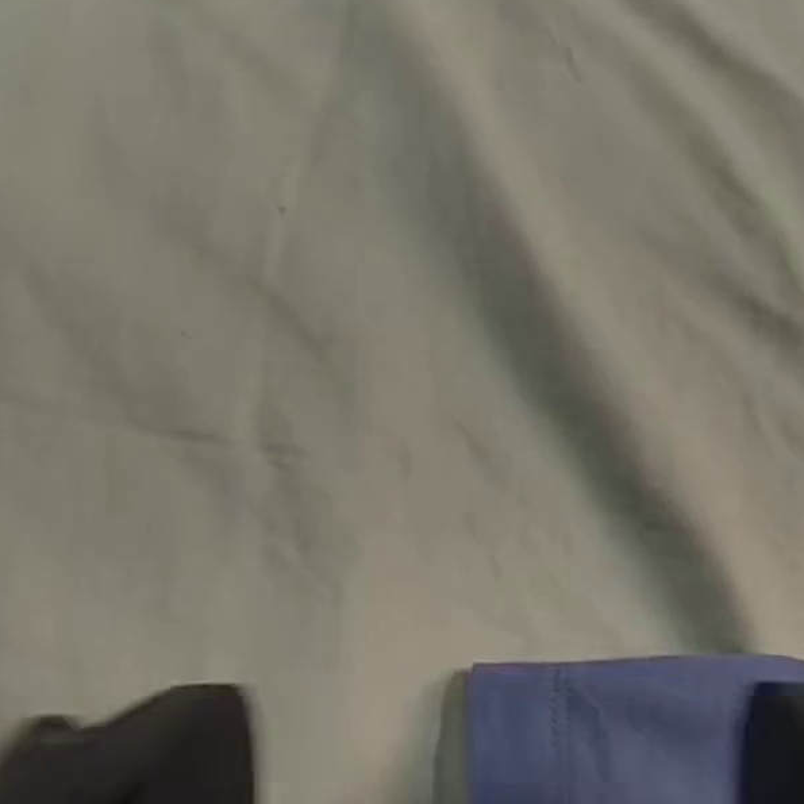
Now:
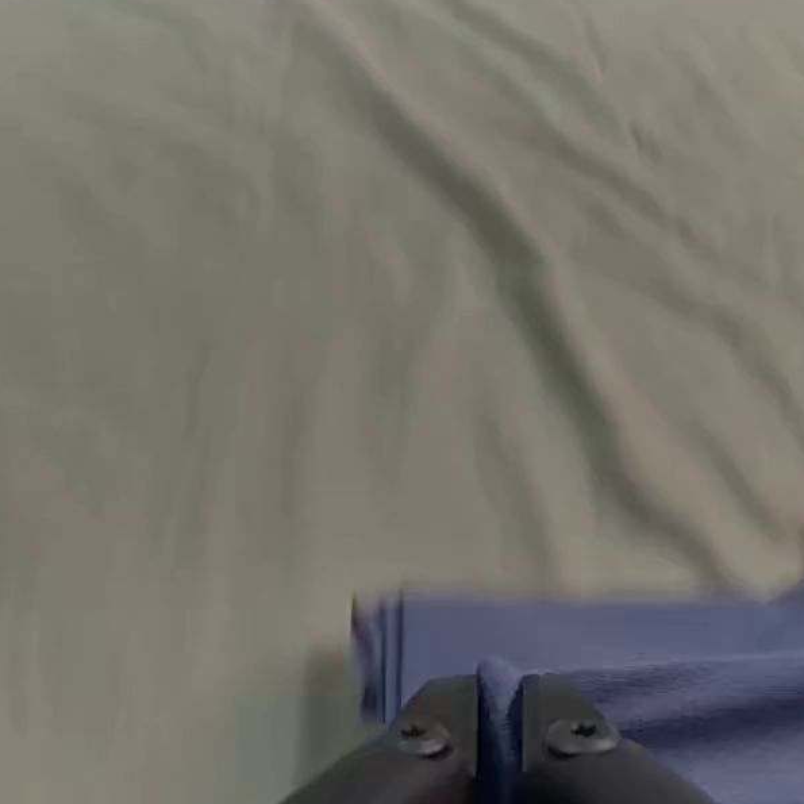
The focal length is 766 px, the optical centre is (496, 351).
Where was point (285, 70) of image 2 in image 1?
[323, 109]
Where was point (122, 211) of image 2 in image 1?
out of view
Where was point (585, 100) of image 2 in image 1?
out of view
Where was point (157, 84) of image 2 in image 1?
[93, 135]
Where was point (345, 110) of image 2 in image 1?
[429, 223]
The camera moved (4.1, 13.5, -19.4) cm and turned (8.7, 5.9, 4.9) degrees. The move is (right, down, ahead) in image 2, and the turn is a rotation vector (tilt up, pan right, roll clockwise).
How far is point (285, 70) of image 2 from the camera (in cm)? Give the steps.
Same point in image 1: (323, 109)
Lens distortion: too large to triangulate
Depth ≈ 43.9 cm
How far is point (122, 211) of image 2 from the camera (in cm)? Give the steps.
Same point in image 1: out of view, so can't triangulate
Depth ≈ 32.9 cm
